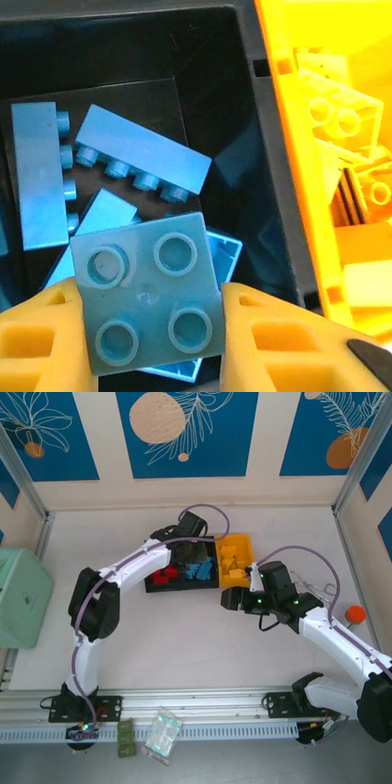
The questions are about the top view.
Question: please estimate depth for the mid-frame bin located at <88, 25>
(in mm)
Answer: around 131 mm

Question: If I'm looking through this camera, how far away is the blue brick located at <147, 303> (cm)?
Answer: around 8.0 cm

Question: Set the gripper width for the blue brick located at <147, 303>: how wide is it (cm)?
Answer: around 3.0 cm

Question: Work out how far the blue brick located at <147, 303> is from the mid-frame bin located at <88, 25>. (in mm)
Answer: around 98 mm

